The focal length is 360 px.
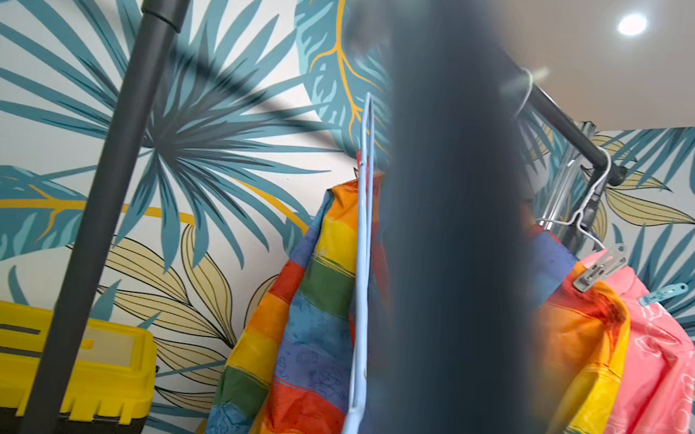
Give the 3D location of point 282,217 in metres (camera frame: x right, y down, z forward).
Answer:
(-0.124, 0.003, 0.708)

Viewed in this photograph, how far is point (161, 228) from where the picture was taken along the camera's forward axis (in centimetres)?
62.1

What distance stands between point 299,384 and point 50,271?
422 millimetres

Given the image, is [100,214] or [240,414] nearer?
[100,214]

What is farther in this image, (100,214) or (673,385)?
(673,385)

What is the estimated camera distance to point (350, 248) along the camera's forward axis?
48.9cm

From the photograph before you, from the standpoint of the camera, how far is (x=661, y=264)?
73.7 centimetres

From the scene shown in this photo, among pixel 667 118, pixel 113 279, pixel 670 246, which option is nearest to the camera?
pixel 113 279

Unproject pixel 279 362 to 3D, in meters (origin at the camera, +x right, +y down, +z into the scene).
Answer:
(-0.090, 0.184, 0.474)

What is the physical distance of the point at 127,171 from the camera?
0.273 meters

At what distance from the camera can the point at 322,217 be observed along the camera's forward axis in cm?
53.4

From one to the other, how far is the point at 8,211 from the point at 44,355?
383mm

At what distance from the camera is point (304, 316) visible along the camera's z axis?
0.486 metres

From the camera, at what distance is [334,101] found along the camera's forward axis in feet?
2.360

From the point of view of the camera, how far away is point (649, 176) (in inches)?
32.24

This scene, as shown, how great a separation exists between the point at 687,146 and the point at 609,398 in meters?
0.727

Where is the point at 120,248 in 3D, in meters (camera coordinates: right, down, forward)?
(-0.371, 0.050, 0.599)

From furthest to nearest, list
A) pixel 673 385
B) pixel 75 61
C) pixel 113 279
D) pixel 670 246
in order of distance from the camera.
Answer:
pixel 670 246 > pixel 113 279 > pixel 75 61 > pixel 673 385

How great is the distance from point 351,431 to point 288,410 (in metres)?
0.426

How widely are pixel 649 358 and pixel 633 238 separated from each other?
1.436 ft

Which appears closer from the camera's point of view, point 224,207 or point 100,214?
point 100,214

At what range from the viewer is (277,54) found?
25.96 inches

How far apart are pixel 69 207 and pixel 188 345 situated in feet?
0.940
